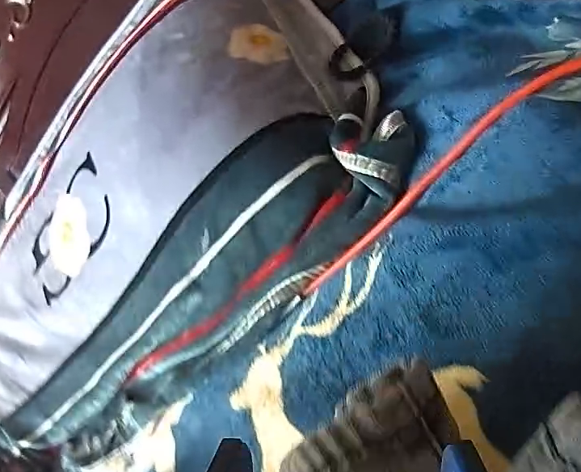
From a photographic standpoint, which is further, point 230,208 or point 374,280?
point 230,208

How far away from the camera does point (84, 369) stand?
1.633 ft

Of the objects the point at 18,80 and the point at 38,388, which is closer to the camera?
the point at 38,388

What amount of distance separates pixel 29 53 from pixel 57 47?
4.45 inches

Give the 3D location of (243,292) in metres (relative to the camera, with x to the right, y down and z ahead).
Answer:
(-0.035, 0.042, 0.365)

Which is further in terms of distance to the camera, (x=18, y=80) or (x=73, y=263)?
(x=18, y=80)

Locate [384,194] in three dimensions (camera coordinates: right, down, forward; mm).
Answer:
(58, -27, 308)

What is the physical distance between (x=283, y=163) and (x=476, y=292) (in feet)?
0.562

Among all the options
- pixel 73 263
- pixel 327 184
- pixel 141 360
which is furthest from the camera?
pixel 73 263

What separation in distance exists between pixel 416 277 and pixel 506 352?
7.2cm

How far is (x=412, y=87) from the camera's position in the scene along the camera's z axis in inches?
13.34

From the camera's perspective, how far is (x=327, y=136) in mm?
354

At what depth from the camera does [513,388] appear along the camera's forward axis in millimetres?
180

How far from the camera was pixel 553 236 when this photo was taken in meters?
0.197

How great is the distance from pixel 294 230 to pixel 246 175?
5.3 centimetres

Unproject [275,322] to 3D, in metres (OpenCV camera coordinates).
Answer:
(-0.010, 0.059, 0.342)

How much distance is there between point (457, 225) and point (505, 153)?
1.84 inches

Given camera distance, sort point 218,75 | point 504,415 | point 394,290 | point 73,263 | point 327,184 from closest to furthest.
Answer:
point 504,415 < point 394,290 < point 327,184 < point 218,75 < point 73,263

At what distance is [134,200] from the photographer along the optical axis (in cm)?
42.9

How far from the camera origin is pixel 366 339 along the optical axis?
0.853ft

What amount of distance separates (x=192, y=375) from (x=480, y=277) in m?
0.256

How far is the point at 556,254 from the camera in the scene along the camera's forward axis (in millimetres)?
193

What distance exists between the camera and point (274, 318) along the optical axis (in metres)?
0.342
